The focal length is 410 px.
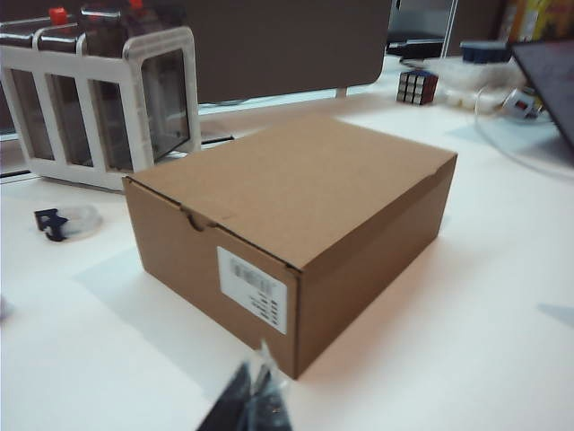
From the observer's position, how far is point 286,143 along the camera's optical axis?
38.9 cm

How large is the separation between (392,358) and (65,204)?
0.38m

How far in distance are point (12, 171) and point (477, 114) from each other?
31.40 inches

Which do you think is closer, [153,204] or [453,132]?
[153,204]

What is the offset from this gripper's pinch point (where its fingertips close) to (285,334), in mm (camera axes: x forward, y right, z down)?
(158, 4, 35)

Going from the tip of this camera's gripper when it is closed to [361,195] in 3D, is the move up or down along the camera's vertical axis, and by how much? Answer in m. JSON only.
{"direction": "up", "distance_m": 0.054}

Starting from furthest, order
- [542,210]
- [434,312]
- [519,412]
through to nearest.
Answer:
[542,210], [434,312], [519,412]

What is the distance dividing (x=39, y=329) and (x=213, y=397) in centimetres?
14.2

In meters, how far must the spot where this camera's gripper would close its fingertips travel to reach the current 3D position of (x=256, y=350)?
0.20

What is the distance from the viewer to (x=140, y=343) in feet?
0.94

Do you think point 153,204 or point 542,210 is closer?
point 153,204

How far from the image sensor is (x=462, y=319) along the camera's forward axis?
1.055 ft

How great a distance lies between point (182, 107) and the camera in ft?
1.67

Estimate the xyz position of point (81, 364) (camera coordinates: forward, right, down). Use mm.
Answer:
(271, -141, 97)

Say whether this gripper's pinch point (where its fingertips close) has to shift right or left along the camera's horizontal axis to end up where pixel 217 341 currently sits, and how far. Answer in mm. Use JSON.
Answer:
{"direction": "left", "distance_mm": 46}

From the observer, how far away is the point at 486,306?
335 mm

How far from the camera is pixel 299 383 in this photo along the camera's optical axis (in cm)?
26.5

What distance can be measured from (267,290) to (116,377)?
11.6cm

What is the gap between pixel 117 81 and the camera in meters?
0.39

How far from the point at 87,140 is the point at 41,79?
7.4 cm

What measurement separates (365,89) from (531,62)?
17.07 inches

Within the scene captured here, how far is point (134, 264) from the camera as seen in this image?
363mm

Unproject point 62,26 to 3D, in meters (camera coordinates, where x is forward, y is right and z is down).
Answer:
(0.424, -0.241, -0.198)

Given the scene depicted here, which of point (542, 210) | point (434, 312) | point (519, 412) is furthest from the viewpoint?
point (542, 210)

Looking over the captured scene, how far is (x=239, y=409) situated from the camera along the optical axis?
0.266ft

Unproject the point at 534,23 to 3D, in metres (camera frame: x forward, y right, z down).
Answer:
(0.862, 0.506, -0.408)

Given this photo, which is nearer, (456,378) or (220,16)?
(456,378)
